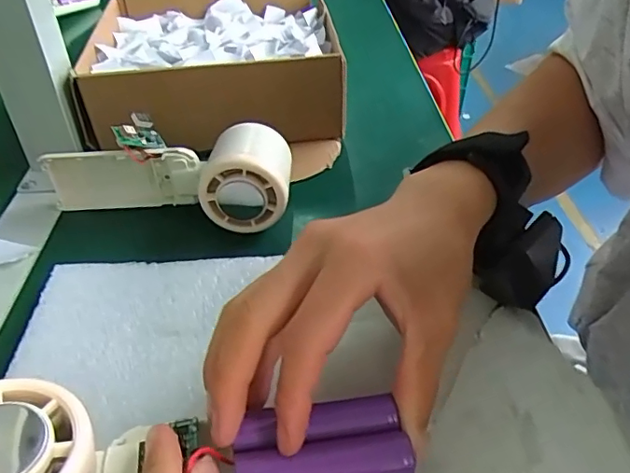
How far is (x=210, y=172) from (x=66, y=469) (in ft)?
0.628

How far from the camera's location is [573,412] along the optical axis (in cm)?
24.1

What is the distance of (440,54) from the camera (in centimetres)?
137.0

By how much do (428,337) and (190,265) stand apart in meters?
0.156

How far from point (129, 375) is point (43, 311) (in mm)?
69

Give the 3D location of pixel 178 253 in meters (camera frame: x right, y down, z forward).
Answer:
(-0.083, 0.010, 0.324)

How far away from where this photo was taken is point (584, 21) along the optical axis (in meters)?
0.323

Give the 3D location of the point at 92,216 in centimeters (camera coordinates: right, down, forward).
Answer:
(-15.6, -1.4, 37.2)

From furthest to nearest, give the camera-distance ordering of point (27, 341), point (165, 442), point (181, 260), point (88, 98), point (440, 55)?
point (440, 55), point (88, 98), point (181, 260), point (27, 341), point (165, 442)

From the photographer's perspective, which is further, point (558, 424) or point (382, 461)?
point (558, 424)

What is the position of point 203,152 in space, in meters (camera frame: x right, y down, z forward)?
(-0.090, -0.067, 0.427)

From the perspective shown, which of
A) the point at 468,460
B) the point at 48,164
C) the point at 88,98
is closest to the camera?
the point at 468,460

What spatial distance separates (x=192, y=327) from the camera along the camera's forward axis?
283 mm

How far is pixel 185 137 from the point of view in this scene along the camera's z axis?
42.2cm

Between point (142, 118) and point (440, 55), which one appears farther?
point (440, 55)

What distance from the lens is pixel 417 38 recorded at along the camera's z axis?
4.191ft

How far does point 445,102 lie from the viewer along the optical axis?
1.461 meters

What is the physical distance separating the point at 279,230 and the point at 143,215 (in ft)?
0.331

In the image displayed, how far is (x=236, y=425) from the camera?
0.660ft

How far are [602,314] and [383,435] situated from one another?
19.5cm

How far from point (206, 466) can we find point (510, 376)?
149 mm

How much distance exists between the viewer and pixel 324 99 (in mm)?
410

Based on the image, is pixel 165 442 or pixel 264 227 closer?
pixel 165 442
